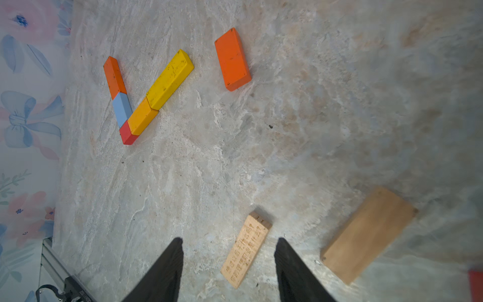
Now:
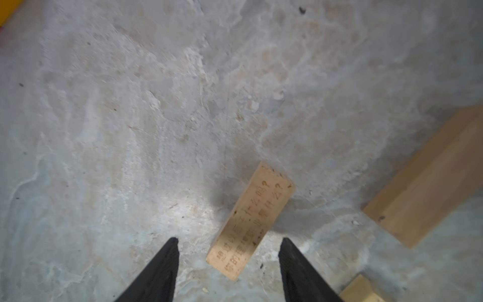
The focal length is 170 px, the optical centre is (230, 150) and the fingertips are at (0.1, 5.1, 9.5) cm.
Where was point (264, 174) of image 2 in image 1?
[250, 219]
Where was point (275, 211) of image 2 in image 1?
[257, 244]
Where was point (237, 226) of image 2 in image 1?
[236, 251]
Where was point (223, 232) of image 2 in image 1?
[230, 254]
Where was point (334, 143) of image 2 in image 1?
[296, 203]
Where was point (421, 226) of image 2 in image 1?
[352, 269]
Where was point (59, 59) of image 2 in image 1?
[159, 149]
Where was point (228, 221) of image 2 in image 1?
[232, 247]
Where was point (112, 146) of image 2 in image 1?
[178, 195]
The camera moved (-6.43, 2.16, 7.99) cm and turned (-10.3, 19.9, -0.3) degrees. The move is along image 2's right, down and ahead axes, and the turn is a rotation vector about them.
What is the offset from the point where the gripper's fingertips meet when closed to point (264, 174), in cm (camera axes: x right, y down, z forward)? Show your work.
Match in image 1: (250, 219)
Lens distortion: small
With the camera's turn undone = (250, 219) rotated by (10.3, -19.9, 0.3) degrees = (190, 186)
Disparity in x = 190 - 264 = -74 px
Pixels from centre = 190 - 230 = -40 px
Depth = (focal length * move right - pixels from centre * move ahead) / disparity = (170 * (-6.43) - (-40) * 7.99) / (-74) = (-1093.1 - (-319.6)) / (-74) = -773.5 / (-74) = 10.5 cm
Right of the camera = (x - centre x) * depth / focal length = (264 - 230) * 10.5 / 170 = 2.1 cm
Down from the camera = (y - centre y) * depth / focal length = (174 - 150) * 10.5 / 170 = 1.5 cm
Offset = (right, down, depth) - fingertips = (2.1, 1.5, 10.5) - (0.1, 5.1, 9.5) = (2.0, -3.6, 1.0) cm
Between the fingers? no
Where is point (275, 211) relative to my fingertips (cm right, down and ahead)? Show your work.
Match in image 1: (257, 244)
Lens distortion: small
With the camera's turn undone = (257, 244) rotated by (10.3, -19.9, 0.3) degrees = (197, 208)
Disparity in x = 197 - 275 = -78 px
Pixels from centre = 197 - 230 = -33 px
Depth = (focal length * move right - pixels from centre * move ahead) / disparity = (170 * (-6.43) - (-33) * 7.99) / (-78) = (-1093.1 - (-263.67)) / (-78) = -829.43 / (-78) = 10.6 cm
Right of the camera ~ 2.8 cm
Down from the camera ~ 3.6 cm
Offset = (right, down, depth) - fingertips = (2.8, 3.6, 10.6) - (0.1, 5.1, 9.5) = (2.7, -1.5, 1.1) cm
Between the fingers? no
